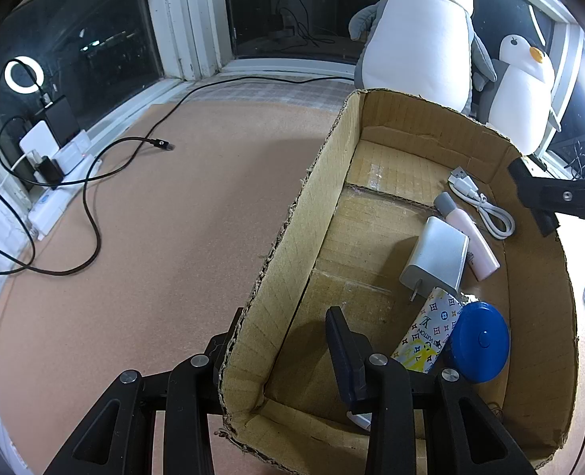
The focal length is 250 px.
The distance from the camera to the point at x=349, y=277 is 14.1 centimetres.
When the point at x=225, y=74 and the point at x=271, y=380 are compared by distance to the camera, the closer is the point at x=271, y=380.
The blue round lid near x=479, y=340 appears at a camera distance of 9.7 centimetres.
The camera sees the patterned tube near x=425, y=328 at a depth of 10.1 centimetres.
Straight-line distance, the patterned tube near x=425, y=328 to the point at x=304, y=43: 50.5 centimetres.
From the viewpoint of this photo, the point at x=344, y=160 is 17.7 centimetres away.
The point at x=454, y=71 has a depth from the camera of 20.5 centimetres.
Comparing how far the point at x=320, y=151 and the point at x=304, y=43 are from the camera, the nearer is the point at x=320, y=151.
